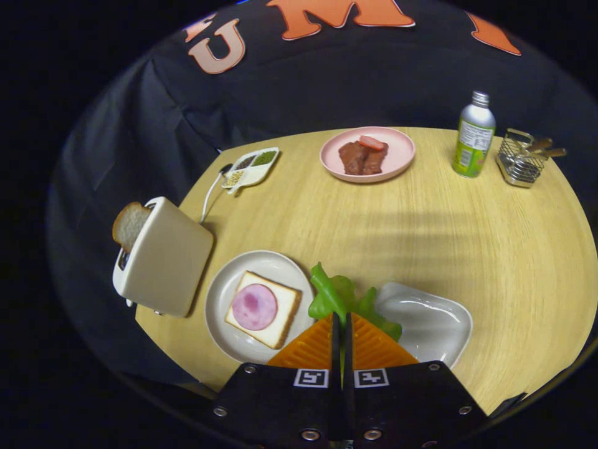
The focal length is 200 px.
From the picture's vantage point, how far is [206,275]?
15.13 inches

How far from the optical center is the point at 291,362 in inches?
3.08

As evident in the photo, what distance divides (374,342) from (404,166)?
13.56 inches

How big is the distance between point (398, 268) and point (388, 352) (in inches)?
7.52

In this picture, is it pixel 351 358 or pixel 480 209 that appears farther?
pixel 480 209

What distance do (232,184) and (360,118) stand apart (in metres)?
0.44

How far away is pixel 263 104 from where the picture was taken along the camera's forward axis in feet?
2.15

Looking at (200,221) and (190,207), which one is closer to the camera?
(200,221)

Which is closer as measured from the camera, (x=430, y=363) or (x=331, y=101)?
(x=430, y=363)

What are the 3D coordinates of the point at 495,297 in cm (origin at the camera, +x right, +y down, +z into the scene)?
(24.3, 10.7, 15.2)

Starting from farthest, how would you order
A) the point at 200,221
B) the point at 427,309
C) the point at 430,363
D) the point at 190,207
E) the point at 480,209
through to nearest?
the point at 190,207 → the point at 200,221 → the point at 480,209 → the point at 427,309 → the point at 430,363

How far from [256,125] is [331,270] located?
812 millimetres

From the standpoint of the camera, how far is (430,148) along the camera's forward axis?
0.35m

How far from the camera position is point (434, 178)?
30.3cm

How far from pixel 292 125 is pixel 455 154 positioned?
23.97 inches

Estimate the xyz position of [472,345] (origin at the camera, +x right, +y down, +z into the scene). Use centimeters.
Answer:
(19.8, 17.0, 13.4)

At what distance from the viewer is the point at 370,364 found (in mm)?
70

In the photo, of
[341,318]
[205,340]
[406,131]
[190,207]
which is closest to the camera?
[341,318]

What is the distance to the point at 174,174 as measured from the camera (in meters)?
0.91

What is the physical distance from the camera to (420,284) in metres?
0.22

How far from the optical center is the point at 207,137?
905 mm

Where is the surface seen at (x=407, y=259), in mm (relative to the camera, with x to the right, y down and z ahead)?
(146, 54, 247)

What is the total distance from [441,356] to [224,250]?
42.2cm
